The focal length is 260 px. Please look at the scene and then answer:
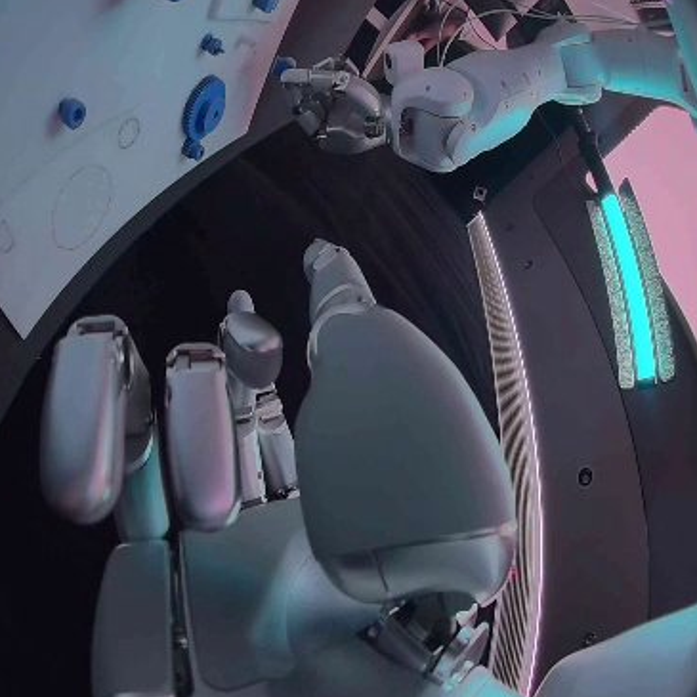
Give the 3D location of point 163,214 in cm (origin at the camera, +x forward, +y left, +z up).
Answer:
(26.7, 24.3, 14.6)

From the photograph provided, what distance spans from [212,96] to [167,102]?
5.6cm

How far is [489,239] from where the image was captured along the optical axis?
2.775m

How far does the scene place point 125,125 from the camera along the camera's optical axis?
0.118 m

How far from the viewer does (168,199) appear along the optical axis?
26.6 centimetres

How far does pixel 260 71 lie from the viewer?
0.862 ft

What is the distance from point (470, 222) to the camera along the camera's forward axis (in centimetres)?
317.6

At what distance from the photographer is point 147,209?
232 mm

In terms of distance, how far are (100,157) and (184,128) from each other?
0.102 meters

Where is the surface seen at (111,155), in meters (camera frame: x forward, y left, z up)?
(0.122, 0.180, 0.124)

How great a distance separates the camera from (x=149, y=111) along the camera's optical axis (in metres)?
0.136

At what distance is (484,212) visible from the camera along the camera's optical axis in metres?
3.037

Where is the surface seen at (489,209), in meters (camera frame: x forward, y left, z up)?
(2.946, -1.886, 1.428)

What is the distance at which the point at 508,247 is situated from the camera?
8.008 feet

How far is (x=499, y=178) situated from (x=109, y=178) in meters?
3.744
